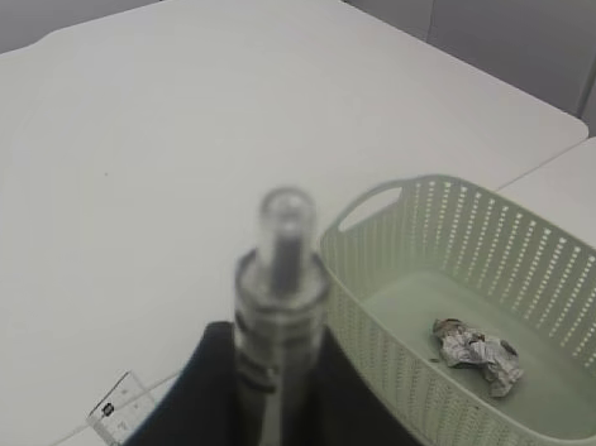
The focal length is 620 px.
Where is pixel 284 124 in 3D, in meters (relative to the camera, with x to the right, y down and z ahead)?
(-0.016, -0.113, 0.711)

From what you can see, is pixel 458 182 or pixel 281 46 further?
pixel 281 46

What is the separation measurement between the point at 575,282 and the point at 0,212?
19.77 inches

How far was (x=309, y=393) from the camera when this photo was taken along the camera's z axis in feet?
0.311

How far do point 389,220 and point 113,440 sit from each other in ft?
0.901

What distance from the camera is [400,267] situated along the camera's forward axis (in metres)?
0.522

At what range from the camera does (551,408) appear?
0.446 meters

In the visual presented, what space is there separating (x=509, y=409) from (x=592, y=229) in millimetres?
229

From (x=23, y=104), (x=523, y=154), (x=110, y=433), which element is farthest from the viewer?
(x=23, y=104)

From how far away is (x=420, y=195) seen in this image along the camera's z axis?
492 mm

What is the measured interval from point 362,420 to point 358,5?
4.111 ft

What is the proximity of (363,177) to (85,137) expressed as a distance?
31.3cm

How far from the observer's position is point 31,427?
42.6 centimetres

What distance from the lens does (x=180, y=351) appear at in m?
0.477

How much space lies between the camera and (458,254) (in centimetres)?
51.1

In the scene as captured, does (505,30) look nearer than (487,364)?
No

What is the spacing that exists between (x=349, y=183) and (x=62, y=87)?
1.291 feet

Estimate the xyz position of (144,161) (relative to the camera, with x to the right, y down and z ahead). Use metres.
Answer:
(-0.164, -0.066, 0.654)

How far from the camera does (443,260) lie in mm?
521

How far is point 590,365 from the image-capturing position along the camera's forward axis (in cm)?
45.8

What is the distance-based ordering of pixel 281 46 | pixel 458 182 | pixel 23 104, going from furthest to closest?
1. pixel 281 46
2. pixel 23 104
3. pixel 458 182

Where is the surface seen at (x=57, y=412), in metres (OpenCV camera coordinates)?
(-0.170, 0.134, 0.436)
